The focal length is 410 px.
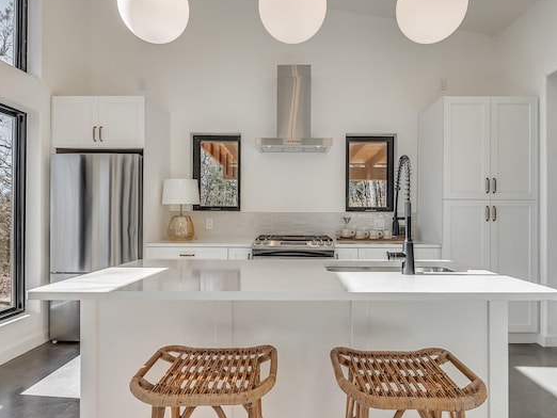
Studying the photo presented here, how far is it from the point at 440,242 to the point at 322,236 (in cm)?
118

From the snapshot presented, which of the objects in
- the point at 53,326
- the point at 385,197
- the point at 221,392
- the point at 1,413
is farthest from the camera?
the point at 385,197

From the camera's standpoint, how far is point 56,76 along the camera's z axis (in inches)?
147

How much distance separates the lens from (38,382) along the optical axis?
2771mm

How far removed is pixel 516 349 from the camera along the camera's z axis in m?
3.40

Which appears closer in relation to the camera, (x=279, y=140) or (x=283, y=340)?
(x=283, y=340)

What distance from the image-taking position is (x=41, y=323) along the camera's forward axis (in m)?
3.57

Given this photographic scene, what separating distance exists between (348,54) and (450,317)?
3379 millimetres

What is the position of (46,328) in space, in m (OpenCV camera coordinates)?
(-2.04, 1.05, 3.63)

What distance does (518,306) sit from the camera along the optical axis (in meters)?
3.50

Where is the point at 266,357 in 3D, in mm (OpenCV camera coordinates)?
(-45, 553, 1517)

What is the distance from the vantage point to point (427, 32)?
1.71m

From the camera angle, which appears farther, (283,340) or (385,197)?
(385,197)

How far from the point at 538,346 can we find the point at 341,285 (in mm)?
2945

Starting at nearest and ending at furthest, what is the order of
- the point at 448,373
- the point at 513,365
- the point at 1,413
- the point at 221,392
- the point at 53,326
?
the point at 221,392, the point at 448,373, the point at 1,413, the point at 513,365, the point at 53,326

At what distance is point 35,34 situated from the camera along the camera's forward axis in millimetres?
3480

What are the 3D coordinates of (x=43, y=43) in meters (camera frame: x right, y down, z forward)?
(-2.02, -1.43, 3.53)

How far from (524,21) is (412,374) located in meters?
3.85

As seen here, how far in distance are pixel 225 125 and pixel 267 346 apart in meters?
3.20

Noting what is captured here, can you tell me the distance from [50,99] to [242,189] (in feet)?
6.43

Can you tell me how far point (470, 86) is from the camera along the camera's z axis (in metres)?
4.30

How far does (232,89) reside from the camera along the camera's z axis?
14.4 ft

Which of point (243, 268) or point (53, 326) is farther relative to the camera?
point (53, 326)
